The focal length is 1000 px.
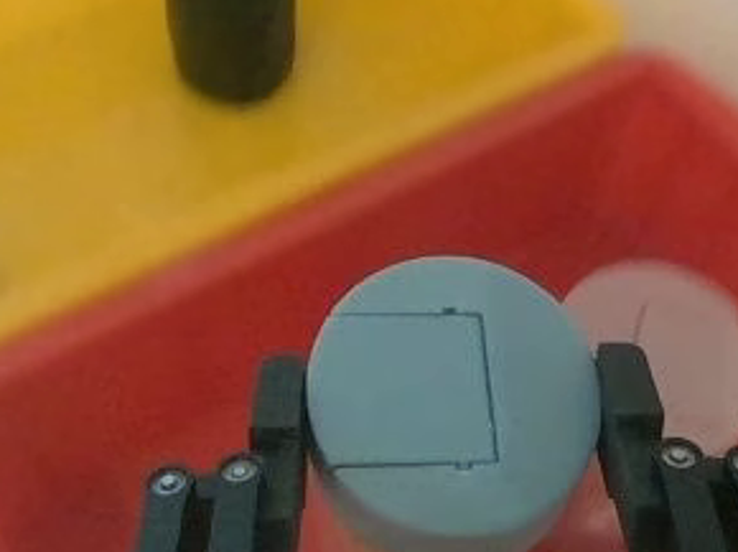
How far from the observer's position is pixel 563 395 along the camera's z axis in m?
0.164

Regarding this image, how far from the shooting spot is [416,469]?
162mm

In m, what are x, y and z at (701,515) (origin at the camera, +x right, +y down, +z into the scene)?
(0.048, 0.034, 0.146)

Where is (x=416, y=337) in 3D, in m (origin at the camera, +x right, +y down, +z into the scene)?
(0.008, 0.010, 0.169)

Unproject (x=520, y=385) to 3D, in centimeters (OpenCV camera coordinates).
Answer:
(2.5, 1.8, 16.5)

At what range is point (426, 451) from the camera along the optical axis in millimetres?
163

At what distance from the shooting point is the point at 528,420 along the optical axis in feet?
0.535

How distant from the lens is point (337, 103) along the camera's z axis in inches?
18.00

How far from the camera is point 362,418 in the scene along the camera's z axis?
0.165 meters

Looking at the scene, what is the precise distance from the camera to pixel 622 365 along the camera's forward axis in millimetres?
167

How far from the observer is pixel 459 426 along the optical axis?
164mm

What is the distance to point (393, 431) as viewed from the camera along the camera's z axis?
16.4cm
